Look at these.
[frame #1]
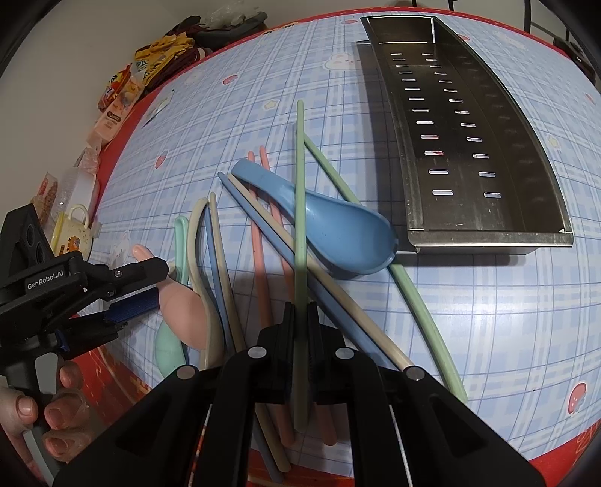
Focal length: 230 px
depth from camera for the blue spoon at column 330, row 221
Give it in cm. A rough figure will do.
13

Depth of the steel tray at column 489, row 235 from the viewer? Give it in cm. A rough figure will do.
7

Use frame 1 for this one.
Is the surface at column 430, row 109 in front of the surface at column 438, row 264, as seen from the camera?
No

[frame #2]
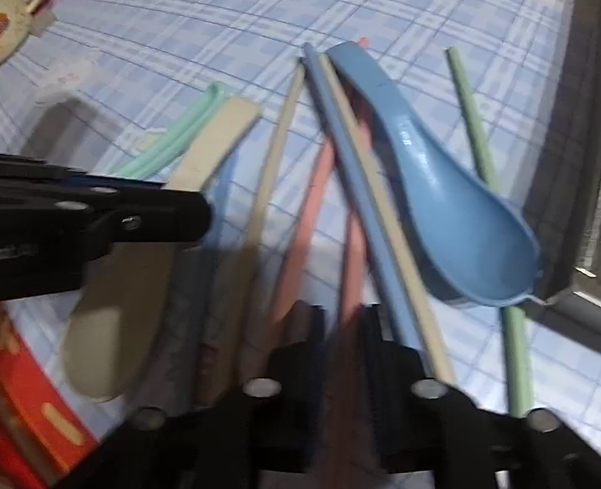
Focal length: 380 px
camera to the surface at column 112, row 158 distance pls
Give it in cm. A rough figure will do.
18

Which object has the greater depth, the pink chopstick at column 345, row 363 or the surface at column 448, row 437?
pink chopstick at column 345, row 363

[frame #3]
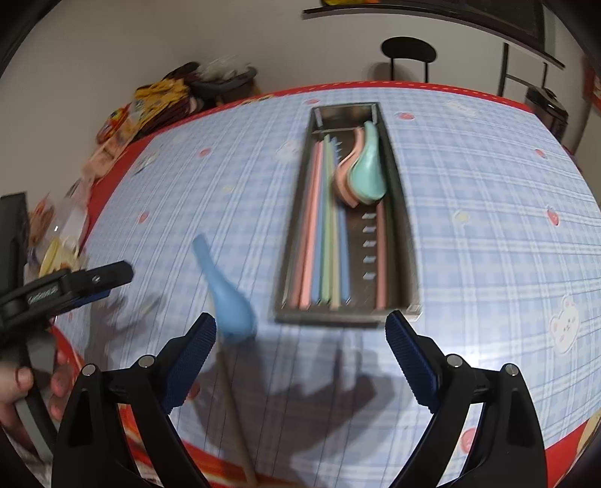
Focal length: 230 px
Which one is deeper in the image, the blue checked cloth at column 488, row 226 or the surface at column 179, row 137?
surface at column 179, row 137

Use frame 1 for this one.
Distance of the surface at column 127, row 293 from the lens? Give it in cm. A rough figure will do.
12

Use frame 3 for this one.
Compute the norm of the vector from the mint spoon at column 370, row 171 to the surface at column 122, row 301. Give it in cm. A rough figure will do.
36

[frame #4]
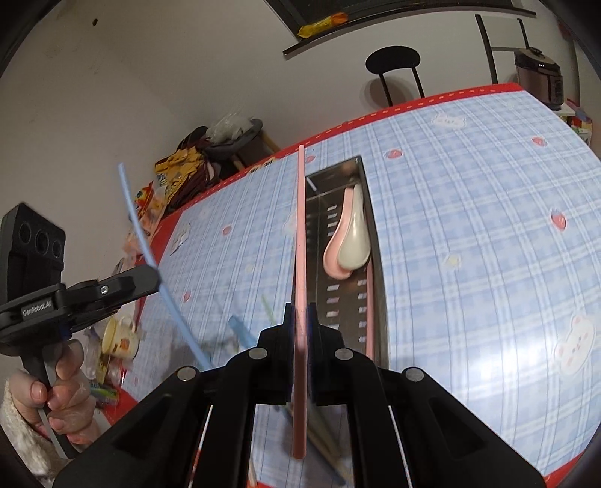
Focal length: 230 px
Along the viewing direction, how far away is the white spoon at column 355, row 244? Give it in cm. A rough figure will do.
26

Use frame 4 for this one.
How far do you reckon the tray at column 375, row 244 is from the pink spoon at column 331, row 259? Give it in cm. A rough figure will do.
6

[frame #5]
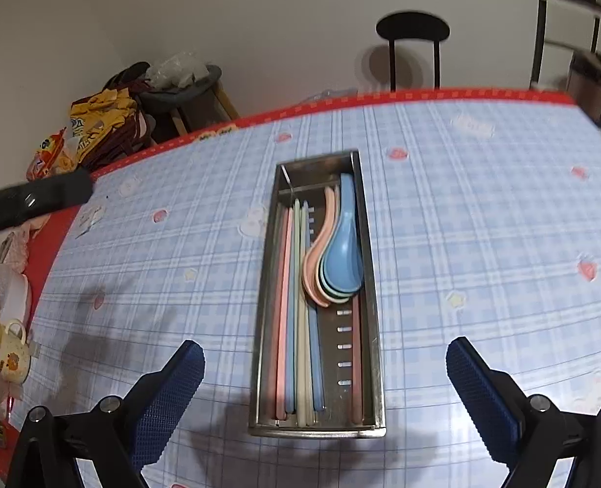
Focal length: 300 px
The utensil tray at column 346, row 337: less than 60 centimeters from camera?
Yes

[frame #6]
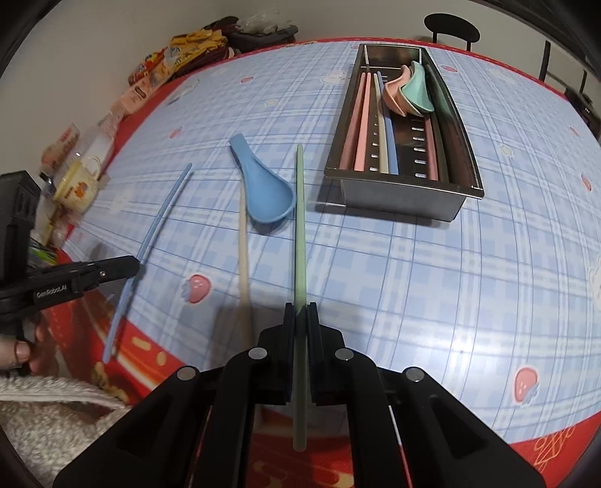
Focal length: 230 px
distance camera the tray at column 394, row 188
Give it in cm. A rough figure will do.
12

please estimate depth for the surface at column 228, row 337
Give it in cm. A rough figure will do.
15

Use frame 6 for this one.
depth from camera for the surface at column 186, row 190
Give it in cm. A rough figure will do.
23

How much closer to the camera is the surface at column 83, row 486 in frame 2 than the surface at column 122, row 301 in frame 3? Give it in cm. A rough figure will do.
20

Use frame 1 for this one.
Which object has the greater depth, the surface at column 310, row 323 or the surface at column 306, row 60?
surface at column 306, row 60

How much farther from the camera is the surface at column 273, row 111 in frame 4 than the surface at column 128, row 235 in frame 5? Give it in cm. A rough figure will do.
66

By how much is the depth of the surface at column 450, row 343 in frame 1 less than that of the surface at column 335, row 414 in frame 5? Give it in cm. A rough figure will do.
11

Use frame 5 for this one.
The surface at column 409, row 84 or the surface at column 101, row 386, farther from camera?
surface at column 409, row 84

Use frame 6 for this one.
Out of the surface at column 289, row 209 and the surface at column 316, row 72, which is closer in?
surface at column 289, row 209

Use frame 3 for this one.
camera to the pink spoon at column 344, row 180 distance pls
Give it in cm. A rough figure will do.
21

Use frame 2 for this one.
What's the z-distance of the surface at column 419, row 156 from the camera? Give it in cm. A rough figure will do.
14

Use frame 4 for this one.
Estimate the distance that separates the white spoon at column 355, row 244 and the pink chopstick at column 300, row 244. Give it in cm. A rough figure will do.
12

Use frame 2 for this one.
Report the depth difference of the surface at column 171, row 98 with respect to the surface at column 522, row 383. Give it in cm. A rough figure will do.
8

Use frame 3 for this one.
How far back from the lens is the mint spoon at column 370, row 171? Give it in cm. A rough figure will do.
23

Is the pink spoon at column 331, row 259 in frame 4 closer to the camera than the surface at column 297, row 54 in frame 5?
Yes

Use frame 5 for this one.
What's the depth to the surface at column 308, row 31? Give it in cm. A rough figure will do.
95

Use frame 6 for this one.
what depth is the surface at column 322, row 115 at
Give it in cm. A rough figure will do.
22

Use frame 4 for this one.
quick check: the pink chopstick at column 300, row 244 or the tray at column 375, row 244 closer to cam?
pink chopstick

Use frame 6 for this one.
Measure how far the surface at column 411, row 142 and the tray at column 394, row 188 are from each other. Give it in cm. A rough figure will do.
9

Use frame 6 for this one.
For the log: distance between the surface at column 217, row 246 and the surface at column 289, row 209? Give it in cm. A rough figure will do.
7

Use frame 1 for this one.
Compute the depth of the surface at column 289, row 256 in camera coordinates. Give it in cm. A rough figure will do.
14

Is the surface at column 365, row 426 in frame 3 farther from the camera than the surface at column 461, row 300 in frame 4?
No

